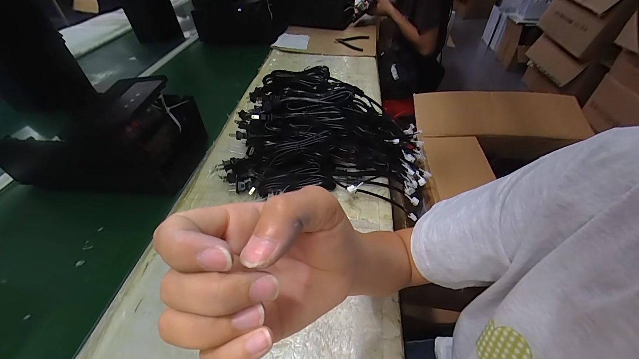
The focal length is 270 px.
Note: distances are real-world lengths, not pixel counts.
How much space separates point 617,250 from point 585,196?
41 millimetres

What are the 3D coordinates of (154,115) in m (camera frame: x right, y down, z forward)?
(-0.346, -0.134, 0.570)

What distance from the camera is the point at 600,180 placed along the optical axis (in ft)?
0.669

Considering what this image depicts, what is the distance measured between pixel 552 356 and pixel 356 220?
1.029 feet

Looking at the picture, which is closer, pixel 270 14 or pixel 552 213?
pixel 552 213

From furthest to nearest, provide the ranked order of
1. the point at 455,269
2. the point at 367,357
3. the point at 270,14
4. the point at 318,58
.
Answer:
the point at 270,14 > the point at 318,58 > the point at 367,357 > the point at 455,269

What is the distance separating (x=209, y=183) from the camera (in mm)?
573

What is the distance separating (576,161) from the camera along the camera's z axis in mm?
220

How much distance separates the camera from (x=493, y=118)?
2.811 feet

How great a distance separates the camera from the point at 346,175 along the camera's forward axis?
0.567 metres

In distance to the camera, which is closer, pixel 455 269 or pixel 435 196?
pixel 455 269

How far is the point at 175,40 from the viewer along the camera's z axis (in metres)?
1.295

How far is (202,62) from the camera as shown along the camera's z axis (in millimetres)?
1445

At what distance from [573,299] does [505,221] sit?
7.7 cm

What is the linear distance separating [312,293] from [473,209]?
222 millimetres

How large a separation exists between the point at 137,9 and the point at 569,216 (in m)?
1.604

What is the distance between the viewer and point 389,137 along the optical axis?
0.601 metres

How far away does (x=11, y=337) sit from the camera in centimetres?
39.0

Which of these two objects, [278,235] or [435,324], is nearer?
[278,235]

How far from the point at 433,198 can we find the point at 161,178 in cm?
58.8

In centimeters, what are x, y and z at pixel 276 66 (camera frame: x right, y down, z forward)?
(-15.7, -41.4, 99.5)

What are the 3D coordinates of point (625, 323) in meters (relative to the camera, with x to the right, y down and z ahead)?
(0.199, 0.094, 0.177)

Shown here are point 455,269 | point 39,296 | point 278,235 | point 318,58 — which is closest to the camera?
point 278,235
